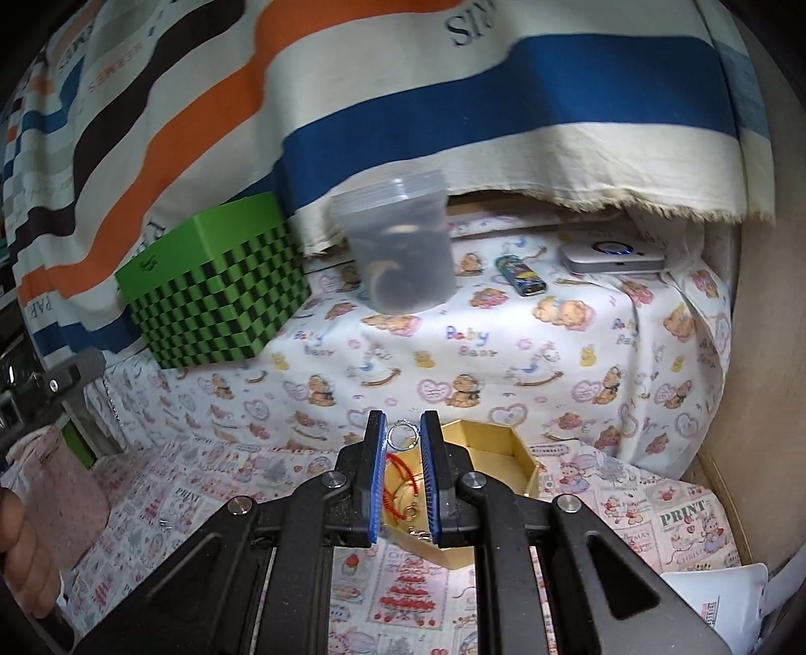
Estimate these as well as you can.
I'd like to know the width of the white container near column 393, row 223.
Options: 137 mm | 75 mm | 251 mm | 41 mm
75 mm
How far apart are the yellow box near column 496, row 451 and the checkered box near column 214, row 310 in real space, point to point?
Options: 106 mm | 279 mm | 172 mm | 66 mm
279 mm
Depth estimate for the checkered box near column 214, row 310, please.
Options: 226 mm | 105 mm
226 mm
